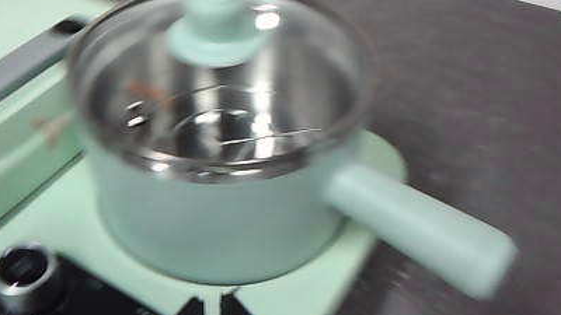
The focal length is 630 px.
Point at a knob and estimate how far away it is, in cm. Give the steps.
Location: (27, 283)
Opposite edges: (20, 246), (32, 312)
Apparent span = √((32 - 20)² + (312 - 246)²) = 67 px
Physical span ≈ 3.5 cm
Distance = focal length × physical span / apparent span = 630 × 3.5 / 67 = 32.9 cm
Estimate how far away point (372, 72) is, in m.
0.32
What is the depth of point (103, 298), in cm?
32.6
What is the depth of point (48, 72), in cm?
39.5
